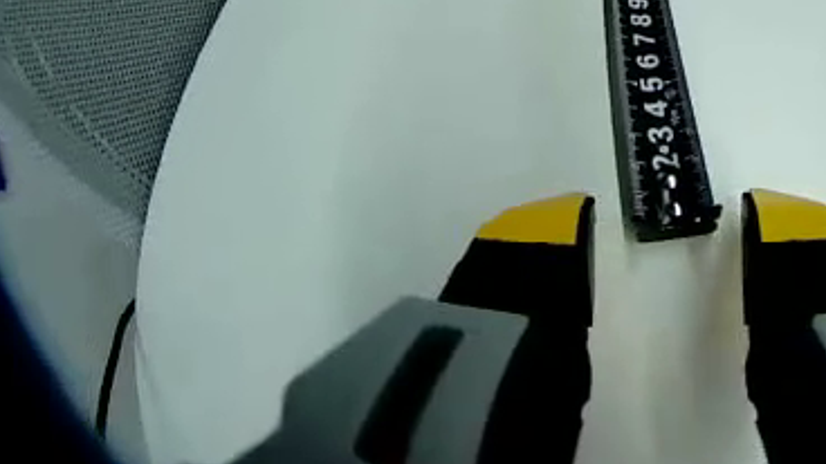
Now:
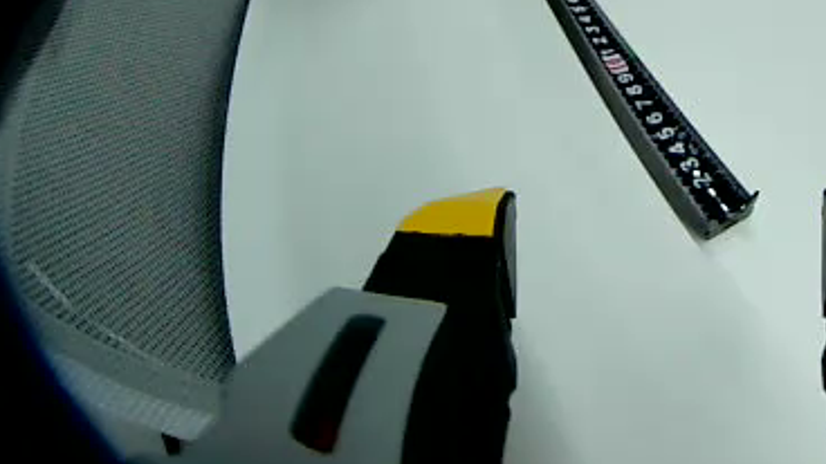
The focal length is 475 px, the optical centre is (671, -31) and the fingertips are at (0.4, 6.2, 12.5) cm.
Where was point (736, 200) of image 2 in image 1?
[694, 206]
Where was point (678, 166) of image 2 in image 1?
[644, 133]
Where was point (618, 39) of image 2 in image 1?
out of view
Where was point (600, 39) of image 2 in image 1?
out of view
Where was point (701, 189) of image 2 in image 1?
[657, 172]
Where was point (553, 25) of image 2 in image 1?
out of view
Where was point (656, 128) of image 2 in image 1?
[643, 75]
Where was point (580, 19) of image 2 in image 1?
out of view
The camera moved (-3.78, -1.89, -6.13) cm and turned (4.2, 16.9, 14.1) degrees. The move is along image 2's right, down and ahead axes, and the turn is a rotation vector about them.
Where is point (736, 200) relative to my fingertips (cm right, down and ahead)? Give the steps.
Same point in image 1: (694, 206)
Lens distortion: significant, but it mostly cancels in the depth
With the camera's turn undone = (694, 206) rotated by (-4.2, -16.9, -14.1) degrees = (617, 258)
Shift in x = 617 - 736 = -119 px
Pixels from centre = 617 - 671 = -54 px
Depth = (focal length × move right - pixels from centre × move ahead) / shift = (475 × (-3.78) - (-54) × (-6.13)) / (-119) = (-1795.5 - 331.02) / (-119) = -2126.52 / (-119) = 17.9 cm
Right of the camera ≈ 2.7 cm
Down from the camera ≈ 9.6 cm
From the fingertips = (right, down, depth) - fingertips = (2.7, 9.6, 17.9) - (0.4, 6.2, 12.5) = (2.3, 3.4, 5.4) cm
Would the fingertips close on that exact spot? no
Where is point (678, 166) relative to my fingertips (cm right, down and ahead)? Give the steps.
Same point in image 1: (644, 133)
Lens distortion: small
With the camera's turn undone = (644, 133) rotated by (-4.2, -16.9, -14.1) degrees = (545, 202)
Shift in x = 545 - 678 = -133 px
Pixels from centre = 545 - 671 = -126 px
Depth = (focal length × move right - pixels from centre × move ahead) / shift = (475 × (-3.78) - (-126) × (-6.13)) / (-133) = (-1795.5 - 772.38) / (-133) = -2567.88 / (-133) = 19.3 cm
Right of the camera ≈ 0.3 cm
Down from the camera ≈ 8.5 cm
From the fingertips = (right, down, depth) - fingertips = (0.3, 8.5, 19.3) - (0.4, 6.2, 12.5) = (-0.1, 2.3, 6.8) cm
Would the fingertips close on that exact spot? no
